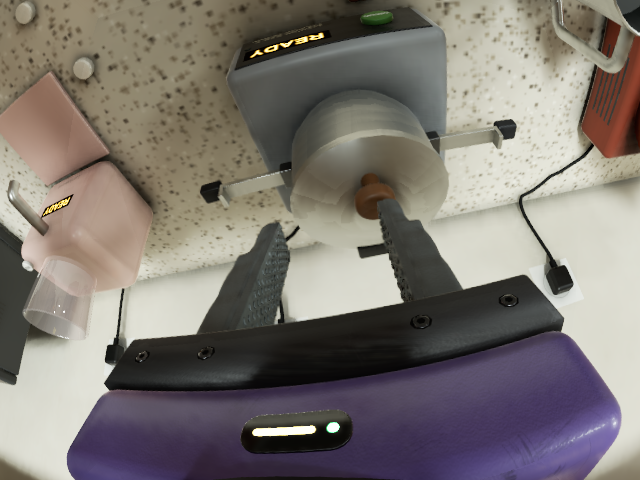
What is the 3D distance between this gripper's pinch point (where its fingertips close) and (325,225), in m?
0.065

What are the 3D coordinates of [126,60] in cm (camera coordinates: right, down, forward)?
(-20.8, -19.3, 27.3)

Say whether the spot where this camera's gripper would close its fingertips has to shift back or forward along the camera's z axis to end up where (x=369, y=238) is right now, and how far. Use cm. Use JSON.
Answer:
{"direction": "forward", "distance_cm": 7.5}

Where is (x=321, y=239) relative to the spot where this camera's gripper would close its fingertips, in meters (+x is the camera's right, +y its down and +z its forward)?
(-0.006, 0.005, 0.091)

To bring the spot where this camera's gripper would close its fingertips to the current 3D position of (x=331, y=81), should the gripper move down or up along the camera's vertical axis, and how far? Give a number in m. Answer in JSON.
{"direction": "up", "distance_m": 0.124}

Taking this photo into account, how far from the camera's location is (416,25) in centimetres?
21.8

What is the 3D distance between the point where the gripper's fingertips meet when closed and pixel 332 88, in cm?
13.8

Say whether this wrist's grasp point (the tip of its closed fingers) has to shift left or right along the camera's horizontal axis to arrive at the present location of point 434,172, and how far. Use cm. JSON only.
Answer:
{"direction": "right", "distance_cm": 7.5}

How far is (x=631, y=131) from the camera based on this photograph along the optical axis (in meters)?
0.282

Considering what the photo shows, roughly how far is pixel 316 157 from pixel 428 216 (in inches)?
4.35

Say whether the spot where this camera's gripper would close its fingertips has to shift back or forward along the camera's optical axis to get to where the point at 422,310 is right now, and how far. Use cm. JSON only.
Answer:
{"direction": "back", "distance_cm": 11.6}

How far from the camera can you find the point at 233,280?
0.129m

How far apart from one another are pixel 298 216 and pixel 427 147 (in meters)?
0.109

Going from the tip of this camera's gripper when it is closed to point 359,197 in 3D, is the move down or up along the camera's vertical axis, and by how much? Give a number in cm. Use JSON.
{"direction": "up", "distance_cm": 2.0}

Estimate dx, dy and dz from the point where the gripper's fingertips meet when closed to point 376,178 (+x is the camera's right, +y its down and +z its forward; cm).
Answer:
(3.0, -3.5, 2.3)

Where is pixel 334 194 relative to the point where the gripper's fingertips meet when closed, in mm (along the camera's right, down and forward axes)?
(3, -26, 37)

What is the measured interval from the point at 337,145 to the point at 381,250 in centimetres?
12.2

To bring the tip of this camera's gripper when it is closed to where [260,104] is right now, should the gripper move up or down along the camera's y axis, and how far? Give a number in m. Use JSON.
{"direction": "up", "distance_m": 0.109}

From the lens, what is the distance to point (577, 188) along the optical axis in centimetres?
49.7

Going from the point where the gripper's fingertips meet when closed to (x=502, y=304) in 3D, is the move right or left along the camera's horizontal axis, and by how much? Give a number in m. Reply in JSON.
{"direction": "right", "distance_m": 0.033}
